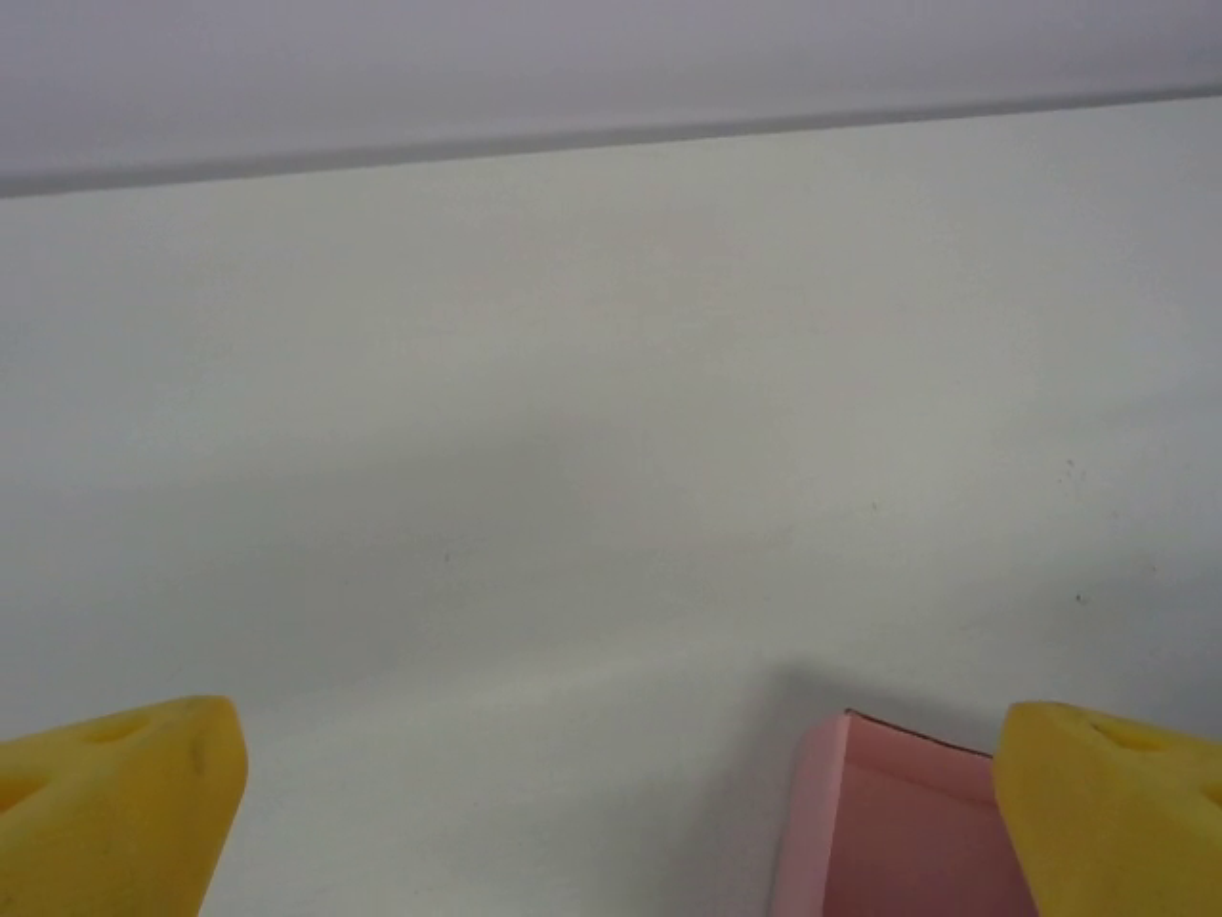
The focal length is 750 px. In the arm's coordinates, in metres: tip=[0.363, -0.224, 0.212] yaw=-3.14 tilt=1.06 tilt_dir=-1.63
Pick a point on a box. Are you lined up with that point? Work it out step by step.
Box: at (898, 831)
Going straight down, the gripper lands at: (549, 881)
Offset right in the picture ≈ 0.126 m
Offset up in the picture ≈ 0.018 m
Picture right, in the arm's axes = (cos(yaw), sin(yaw)) = (cos(-3.14), sin(-3.14)) = (-1.000, -0.002)
Picture up, in the arm's axes = (-sin(yaw), cos(yaw)) = (0.002, -1.000)
Move = offset right · picture right + offset up · picture up = 0.126 · (-1.000, -0.002) + 0.018 · (0.002, -1.000) = (-0.126, -0.018) m
Target = tip + move = (0.363, -0.224) + (-0.126, -0.018) = (0.237, -0.242) m
Length of the move = √((-0.126)² + (-0.018)²) = 0.127 m
Lined up (within 0.02 m)? 0.127 ≥ 0.02, so no
